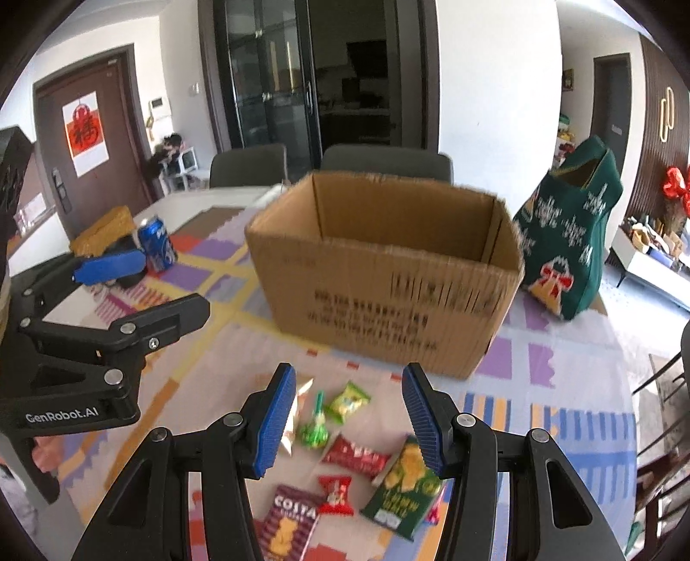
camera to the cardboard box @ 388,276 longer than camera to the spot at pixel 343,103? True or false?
False.
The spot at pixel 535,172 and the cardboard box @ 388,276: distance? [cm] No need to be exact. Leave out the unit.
133
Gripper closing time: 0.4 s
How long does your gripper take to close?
0.4 seconds.
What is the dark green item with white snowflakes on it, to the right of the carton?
It is a festive green bag with a snowflake pattern.
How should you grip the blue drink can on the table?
Gently around its sides, keeping it upright.
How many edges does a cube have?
A cube has twelve edges.
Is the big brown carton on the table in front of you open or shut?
Open at the top.
